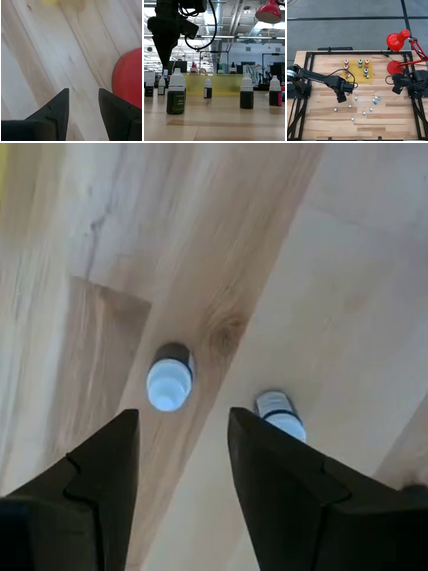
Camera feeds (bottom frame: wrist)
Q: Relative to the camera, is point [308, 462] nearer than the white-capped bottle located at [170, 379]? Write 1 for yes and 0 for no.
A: 1
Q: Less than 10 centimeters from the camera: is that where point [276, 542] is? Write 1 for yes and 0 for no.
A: 1
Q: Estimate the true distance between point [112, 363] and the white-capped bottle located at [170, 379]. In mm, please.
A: 45 millimeters.
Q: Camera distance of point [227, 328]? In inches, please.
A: 7.1 inches.
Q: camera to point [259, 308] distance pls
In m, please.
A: 0.178 meters.
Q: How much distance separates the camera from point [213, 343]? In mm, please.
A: 183 millimeters.
